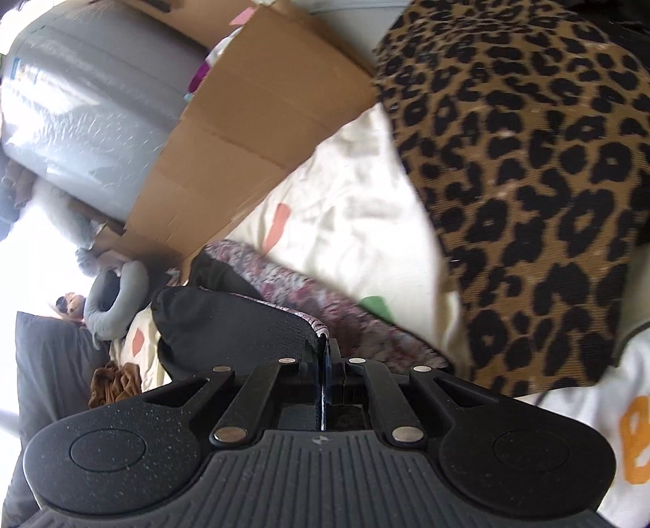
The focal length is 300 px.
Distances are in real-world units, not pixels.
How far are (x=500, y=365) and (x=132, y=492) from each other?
0.518ft

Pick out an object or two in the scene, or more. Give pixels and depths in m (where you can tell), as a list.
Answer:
- box (252, 134): 0.418 m
- black cloth (228, 325)
- brown crumpled cloth (118, 382): 0.656 m
- grey neck pillow (113, 300): 0.754 m
- large leopard-print garment (528, 195): 0.121 m
- floral fabric (308, 300): 0.277 m

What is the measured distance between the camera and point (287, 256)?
361 millimetres

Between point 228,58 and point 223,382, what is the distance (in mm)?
369

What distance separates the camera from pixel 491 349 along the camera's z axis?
5.49 inches

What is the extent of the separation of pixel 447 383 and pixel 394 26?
344 millimetres

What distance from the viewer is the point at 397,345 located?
19.4 centimetres

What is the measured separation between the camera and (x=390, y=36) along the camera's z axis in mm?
242

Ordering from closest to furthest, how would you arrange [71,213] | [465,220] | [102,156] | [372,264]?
1. [465,220]
2. [372,264]
3. [102,156]
4. [71,213]

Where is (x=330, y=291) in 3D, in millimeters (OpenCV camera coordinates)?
(6, 13, 265)

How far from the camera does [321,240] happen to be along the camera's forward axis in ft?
1.051

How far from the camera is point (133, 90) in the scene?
43.1 centimetres

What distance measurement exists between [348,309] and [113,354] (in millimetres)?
874

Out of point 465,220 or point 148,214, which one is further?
point 148,214

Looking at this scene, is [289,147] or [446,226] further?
[289,147]

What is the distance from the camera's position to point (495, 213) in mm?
140

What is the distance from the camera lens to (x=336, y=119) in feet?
1.280

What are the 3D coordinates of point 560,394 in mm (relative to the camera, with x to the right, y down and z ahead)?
(115, 57, 104)
